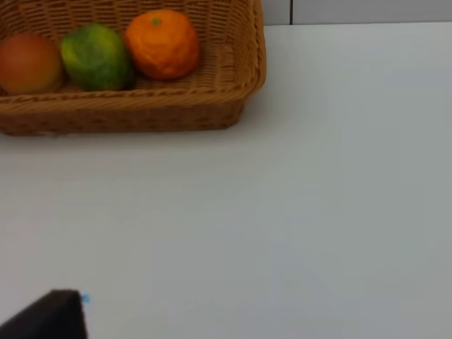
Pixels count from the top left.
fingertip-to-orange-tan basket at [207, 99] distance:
37.2 cm
